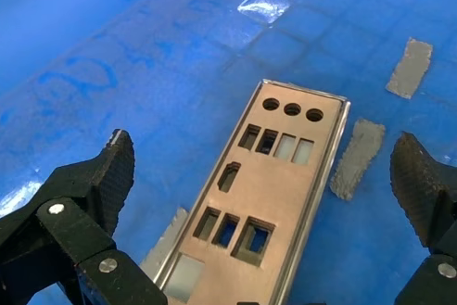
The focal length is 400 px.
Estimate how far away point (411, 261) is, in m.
0.17
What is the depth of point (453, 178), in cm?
12.5
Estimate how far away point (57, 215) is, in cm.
10.4
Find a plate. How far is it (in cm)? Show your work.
Location: (265, 173)
Edges: (205, 185), (312, 222)
Size in pixels = √((312 − 205)² + (222 − 185)²) = 113 px
Physical size ≈ 5.2 cm
Distance = focal length × physical size / size in pixels = 400 × 5.2 / 113 = 18.4 cm
